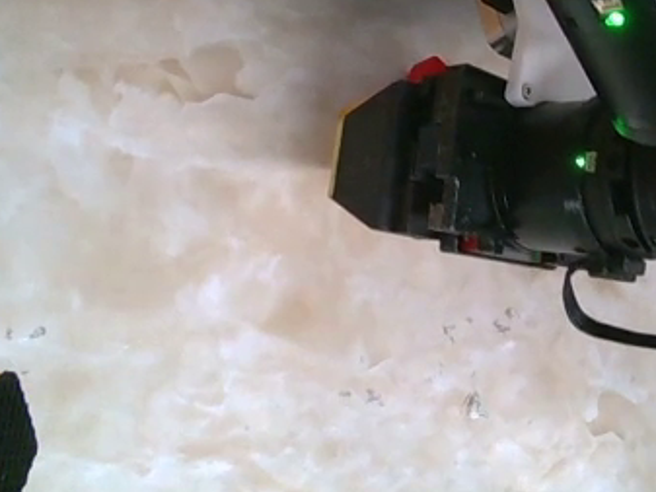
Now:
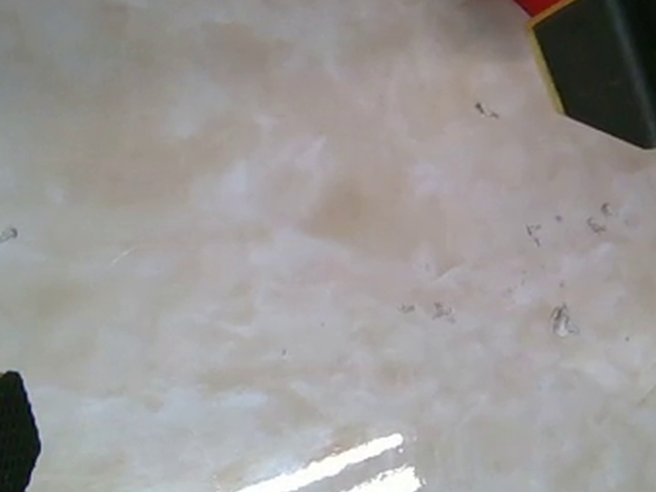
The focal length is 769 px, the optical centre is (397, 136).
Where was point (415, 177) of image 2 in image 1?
[352, 287]
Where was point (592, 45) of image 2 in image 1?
moved
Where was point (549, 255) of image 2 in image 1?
[462, 351]
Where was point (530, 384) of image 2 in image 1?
[447, 459]
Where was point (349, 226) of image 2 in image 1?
[299, 326]
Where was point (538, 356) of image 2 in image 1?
[454, 436]
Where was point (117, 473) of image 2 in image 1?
out of view
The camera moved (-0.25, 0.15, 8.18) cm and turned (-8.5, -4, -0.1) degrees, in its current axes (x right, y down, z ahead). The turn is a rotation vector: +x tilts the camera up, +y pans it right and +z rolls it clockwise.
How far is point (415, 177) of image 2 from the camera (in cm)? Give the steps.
In image 1: (352, 287)
Lens distortion: small
With the camera's turn undone = (352, 287) rotated by (8.5, 4, 0.1) degrees = (406, 171)
Shift in x = 406 − 415 = -9 px, too small to triangulate
Estimated depth ≈ 29.1 cm
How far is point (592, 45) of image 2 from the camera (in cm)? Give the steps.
In image 1: it moved, so can't triangulate
Estimated depth ≈ 24.4 cm
